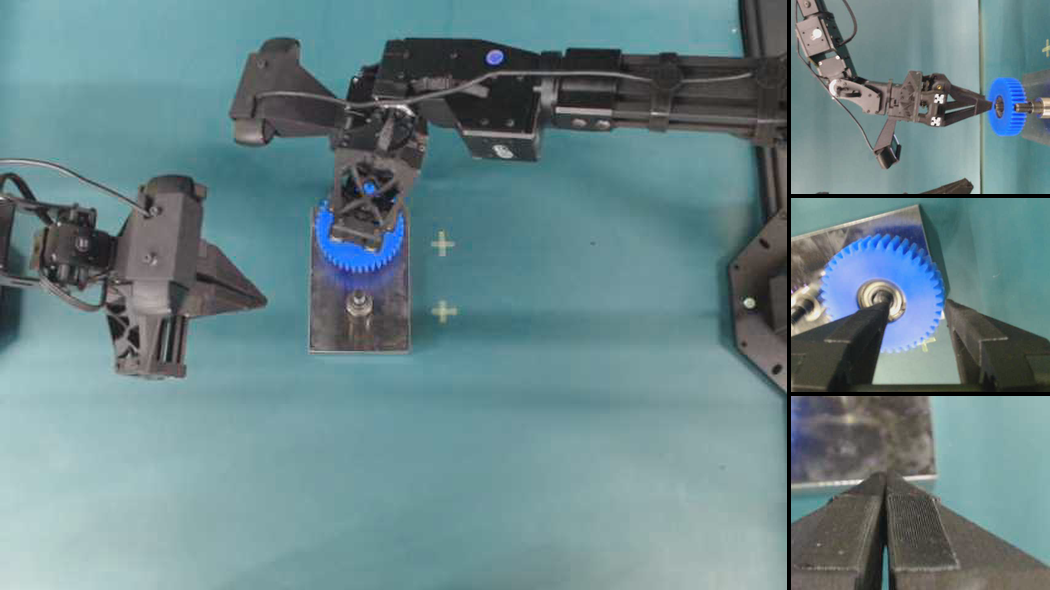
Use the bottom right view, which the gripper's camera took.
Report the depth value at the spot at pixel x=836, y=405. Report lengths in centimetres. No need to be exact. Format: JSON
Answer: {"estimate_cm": 29}
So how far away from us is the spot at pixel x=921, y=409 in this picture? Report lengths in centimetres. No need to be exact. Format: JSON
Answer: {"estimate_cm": 30}
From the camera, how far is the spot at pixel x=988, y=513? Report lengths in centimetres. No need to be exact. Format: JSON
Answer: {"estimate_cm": 31}
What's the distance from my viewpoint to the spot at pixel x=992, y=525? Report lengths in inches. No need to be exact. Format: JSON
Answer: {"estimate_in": 12}
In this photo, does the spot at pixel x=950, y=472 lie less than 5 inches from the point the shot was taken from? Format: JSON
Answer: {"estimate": false}
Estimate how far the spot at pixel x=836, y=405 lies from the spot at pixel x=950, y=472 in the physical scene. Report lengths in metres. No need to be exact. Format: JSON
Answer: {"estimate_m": 0.07}
